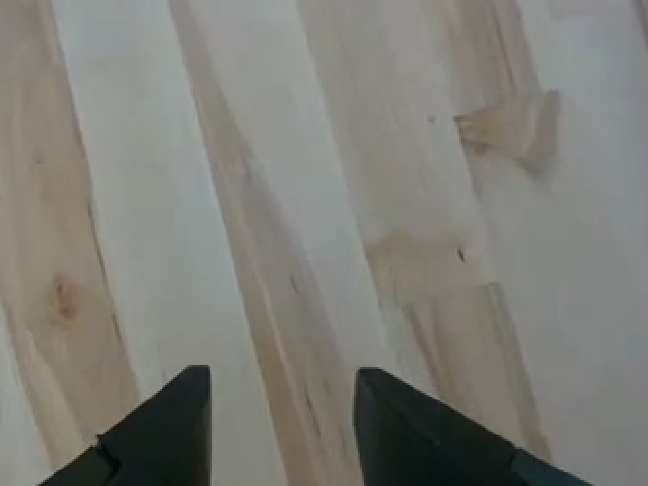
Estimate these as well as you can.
(1) Find the distance between the point at [631, 230] and the camera. A rough figure will do. Tell me briefly.
Solution: I'd estimate 0.23 m.
(2) How far does the camera sit from the point at [427, 35]? A rough figure will do. Tell me briefly.
Solution: It's roughly 0.24 m from the lens.
(3) Where along the depth axis is the point at [310, 315], counting from the camera? A rough figure will do. Tell me briefly.
Solution: Close to 0.22 m.
(4) What's the depth to the point at [277, 154]? A rough figure will do. Tell me briefly.
Solution: It's 0.23 m away.
